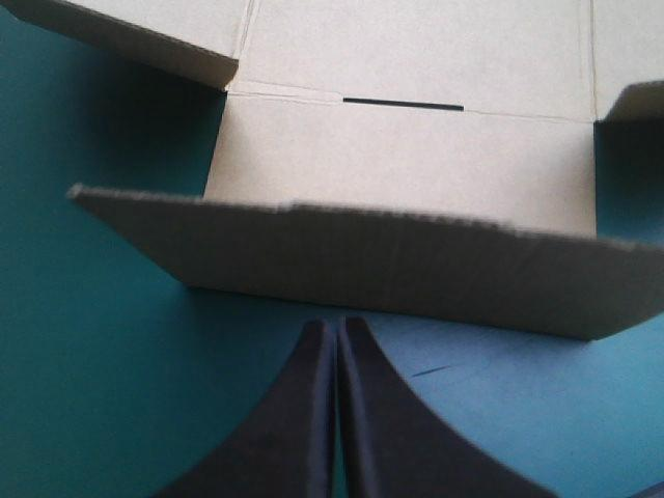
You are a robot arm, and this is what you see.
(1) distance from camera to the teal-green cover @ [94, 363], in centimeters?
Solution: Roughly 22.1 centimeters from the viewpoint.
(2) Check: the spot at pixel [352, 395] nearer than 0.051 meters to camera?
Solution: No
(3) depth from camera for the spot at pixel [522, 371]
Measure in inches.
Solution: It's 8.1 inches away.
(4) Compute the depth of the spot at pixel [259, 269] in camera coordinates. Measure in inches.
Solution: Approximately 7.3 inches.
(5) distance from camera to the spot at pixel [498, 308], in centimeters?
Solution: Somewhere near 18.7 centimeters.
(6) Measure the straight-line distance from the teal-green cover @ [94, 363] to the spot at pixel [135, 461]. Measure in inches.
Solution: Looks like 1.7 inches.
